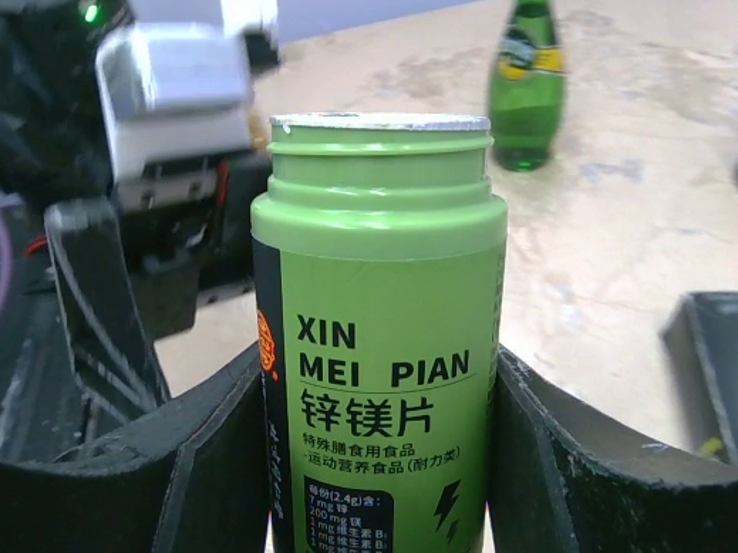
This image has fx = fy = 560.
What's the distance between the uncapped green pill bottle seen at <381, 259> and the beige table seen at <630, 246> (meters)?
roughly 0.426m
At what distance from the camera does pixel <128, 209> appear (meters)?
roughly 0.228m
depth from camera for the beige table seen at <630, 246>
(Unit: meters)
roughly 0.455m
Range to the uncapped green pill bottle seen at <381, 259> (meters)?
roughly 0.087m
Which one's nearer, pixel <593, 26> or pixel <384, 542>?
pixel <384, 542>
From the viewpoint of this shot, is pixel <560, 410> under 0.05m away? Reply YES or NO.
NO
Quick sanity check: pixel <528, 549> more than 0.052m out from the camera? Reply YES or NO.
YES
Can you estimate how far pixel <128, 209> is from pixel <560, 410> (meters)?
roughly 0.194m
